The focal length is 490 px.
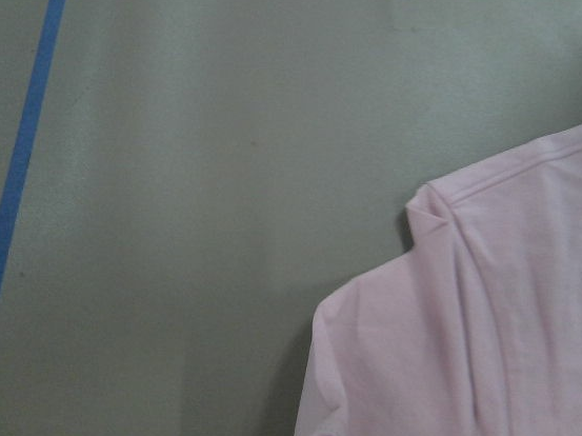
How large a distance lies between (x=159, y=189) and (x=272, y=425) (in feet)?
0.426

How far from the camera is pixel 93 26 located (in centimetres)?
28.8

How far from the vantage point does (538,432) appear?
22.8 cm

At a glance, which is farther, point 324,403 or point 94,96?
point 94,96

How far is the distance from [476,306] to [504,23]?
0.595 ft

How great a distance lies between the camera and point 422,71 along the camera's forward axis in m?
0.289

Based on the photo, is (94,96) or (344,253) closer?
(344,253)

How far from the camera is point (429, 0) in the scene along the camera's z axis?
1.004 ft

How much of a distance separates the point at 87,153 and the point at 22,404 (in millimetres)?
125

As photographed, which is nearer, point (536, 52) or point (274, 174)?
point (274, 174)

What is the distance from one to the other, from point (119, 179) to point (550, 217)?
0.232m

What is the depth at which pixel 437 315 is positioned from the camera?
244 millimetres

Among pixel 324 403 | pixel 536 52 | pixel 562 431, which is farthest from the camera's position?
pixel 536 52

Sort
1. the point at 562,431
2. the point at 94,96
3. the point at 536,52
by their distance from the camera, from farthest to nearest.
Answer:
the point at 536,52 → the point at 94,96 → the point at 562,431

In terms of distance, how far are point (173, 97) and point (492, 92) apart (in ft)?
0.611

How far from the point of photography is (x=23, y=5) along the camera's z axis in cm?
29.0

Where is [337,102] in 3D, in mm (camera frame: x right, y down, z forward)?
(27, -66, 280)

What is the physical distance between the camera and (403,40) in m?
0.295

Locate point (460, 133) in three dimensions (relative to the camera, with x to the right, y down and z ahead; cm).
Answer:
(9.7, -4.9, 27.7)

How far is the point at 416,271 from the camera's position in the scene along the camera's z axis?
0.251 metres

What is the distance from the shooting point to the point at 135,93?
275mm

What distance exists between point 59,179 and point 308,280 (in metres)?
0.140

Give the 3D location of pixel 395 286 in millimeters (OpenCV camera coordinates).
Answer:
(53, 35, 248)
